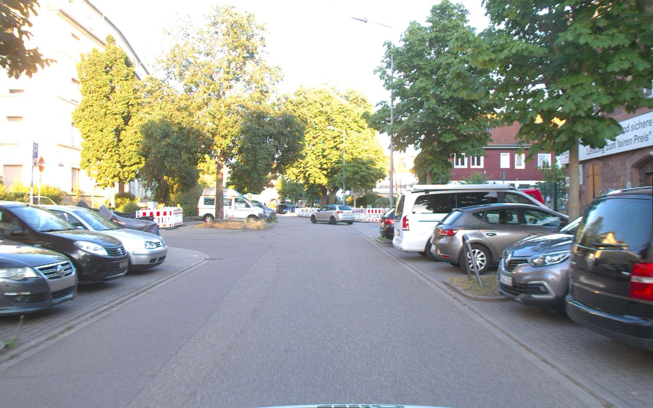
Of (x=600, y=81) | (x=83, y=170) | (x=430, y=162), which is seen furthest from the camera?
(x=83, y=170)

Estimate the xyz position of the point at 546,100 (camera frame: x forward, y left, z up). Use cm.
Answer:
(947, -370, 165)

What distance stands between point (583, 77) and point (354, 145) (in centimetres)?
4535

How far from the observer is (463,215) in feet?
39.2

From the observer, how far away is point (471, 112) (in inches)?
867

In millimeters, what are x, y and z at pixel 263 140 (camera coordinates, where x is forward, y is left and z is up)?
(32319, 4004, 3376)

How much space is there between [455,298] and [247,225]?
84.8 feet

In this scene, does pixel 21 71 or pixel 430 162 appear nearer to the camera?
pixel 21 71

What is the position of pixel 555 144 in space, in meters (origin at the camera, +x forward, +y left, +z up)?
(10.60, -4.32, 1.03)

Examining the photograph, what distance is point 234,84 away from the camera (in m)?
37.1

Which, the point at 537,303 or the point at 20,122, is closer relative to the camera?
the point at 537,303

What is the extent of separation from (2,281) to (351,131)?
49015mm

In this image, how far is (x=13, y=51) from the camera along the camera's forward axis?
7.43m

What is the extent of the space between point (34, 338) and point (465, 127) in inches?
667

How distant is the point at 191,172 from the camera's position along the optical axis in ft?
150

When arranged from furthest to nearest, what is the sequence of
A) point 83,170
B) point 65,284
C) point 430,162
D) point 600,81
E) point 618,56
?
1. point 83,170
2. point 430,162
3. point 600,81
4. point 618,56
5. point 65,284

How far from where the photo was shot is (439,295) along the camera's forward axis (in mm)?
9370

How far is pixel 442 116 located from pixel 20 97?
29640mm

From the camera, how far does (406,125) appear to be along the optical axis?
20.6m

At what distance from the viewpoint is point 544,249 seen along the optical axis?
718 cm

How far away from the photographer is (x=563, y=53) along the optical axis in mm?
8883

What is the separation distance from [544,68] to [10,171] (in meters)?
36.4

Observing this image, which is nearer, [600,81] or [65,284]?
[65,284]
